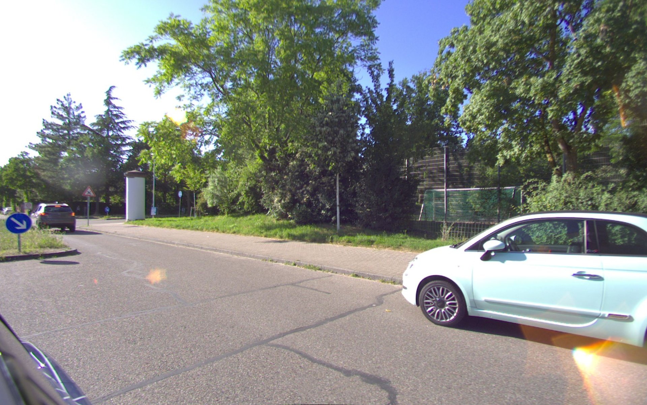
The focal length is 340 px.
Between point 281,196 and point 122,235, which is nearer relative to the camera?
point 281,196

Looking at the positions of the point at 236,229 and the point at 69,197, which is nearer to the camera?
the point at 236,229

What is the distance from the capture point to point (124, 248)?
505 inches

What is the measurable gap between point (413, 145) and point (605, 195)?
680cm

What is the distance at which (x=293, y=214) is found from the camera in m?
16.6

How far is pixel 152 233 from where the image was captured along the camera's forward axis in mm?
19306

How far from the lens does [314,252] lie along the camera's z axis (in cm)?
1056

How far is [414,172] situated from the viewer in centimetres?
1271

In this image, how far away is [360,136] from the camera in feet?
48.1

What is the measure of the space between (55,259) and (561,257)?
39.1 ft

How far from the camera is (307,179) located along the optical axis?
16.9m

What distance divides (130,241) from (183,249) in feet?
17.6

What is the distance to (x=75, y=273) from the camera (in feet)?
24.6

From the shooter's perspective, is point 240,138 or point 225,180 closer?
point 240,138

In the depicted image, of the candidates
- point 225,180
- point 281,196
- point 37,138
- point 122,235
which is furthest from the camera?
point 37,138

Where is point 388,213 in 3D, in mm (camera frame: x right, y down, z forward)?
(2714, 442, 12999)

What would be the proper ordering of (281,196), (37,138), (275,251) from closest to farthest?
(275,251)
(281,196)
(37,138)

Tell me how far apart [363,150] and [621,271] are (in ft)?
38.8

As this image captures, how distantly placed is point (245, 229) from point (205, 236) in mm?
2031

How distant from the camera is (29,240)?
1108cm

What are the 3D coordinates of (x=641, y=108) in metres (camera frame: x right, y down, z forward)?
(5.66, -1.58, 5.90)

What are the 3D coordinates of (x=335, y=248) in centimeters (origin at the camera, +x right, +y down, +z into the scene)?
(58, 154, 1138)

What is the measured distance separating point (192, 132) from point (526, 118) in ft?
45.4
